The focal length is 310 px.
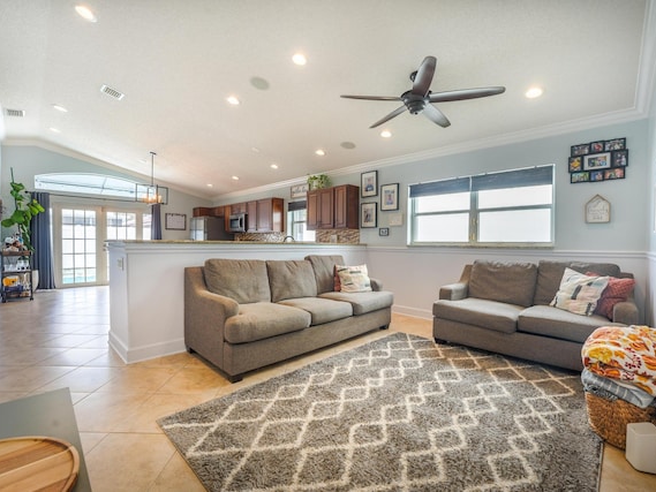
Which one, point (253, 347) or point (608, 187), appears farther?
point (608, 187)

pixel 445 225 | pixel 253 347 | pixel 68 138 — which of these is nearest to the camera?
pixel 253 347

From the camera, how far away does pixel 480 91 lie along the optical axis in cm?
238

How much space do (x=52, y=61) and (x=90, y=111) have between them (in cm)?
127

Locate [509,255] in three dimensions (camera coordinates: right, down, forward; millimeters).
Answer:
(2254, 114, 3818)

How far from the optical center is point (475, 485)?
54.4 inches

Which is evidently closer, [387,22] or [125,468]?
[125,468]

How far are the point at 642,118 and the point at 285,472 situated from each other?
4.30 metres

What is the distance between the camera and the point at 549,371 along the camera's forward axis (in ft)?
8.49

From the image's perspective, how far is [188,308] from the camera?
2.95 metres

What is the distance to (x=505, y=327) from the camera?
2769 millimetres

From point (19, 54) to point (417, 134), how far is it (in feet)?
15.8

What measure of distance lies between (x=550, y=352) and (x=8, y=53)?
640 cm

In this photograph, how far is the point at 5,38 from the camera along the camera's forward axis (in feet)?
10.9

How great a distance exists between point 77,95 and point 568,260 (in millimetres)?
6628

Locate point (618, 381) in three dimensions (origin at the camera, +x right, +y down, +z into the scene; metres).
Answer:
(1.58, 0.74, 1.66)

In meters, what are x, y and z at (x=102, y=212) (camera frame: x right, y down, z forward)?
(-5.58, -0.83, 7.69)

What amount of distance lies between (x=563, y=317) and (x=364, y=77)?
2.87m

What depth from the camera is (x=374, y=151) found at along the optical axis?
4782 millimetres

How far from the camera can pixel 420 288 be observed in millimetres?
4561

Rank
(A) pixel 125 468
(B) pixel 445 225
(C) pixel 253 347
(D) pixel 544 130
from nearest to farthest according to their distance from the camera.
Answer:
(A) pixel 125 468
(C) pixel 253 347
(D) pixel 544 130
(B) pixel 445 225

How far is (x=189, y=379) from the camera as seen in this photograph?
8.03ft

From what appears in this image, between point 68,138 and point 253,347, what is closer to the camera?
point 253,347
